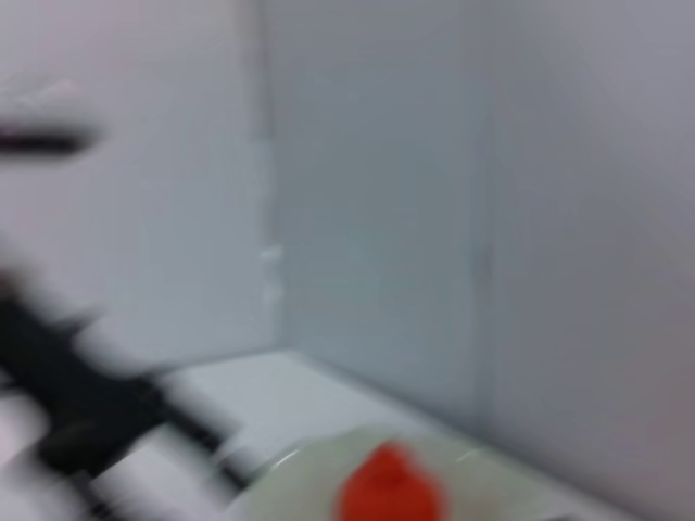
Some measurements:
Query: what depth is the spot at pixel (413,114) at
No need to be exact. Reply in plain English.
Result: That's 0.74 metres.
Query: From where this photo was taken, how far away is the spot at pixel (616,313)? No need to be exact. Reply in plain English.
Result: That's 0.57 metres.
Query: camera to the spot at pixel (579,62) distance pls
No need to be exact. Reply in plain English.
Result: The depth is 0.56 metres.
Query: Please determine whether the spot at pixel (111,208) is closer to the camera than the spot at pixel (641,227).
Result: No
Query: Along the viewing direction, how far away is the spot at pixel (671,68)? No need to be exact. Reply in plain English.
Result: It's roughly 0.50 metres from the lens.
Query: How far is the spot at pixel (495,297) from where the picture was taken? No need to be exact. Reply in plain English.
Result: Roughly 0.68 metres from the viewpoint.
